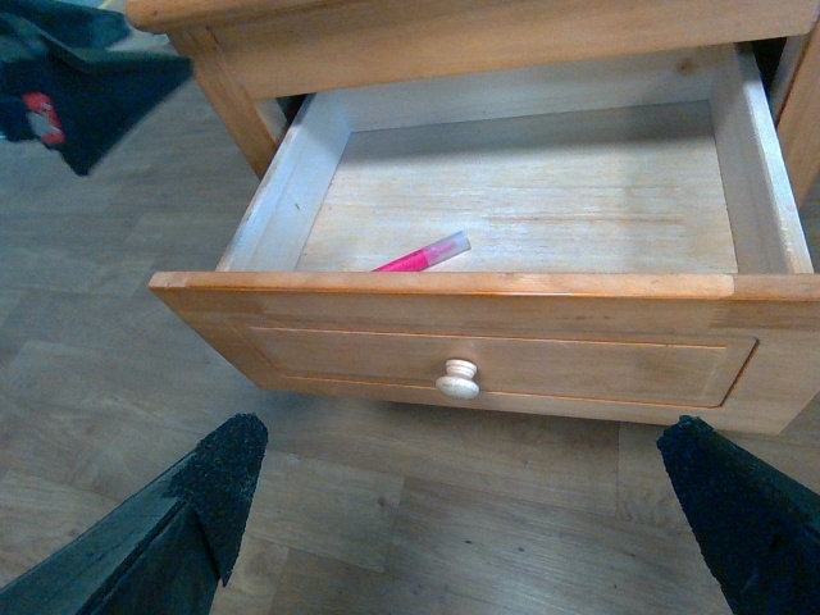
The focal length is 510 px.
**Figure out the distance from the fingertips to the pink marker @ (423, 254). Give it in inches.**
I'd put it at 12.1 in.

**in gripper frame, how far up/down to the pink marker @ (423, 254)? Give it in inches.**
Move 3.6 in down.

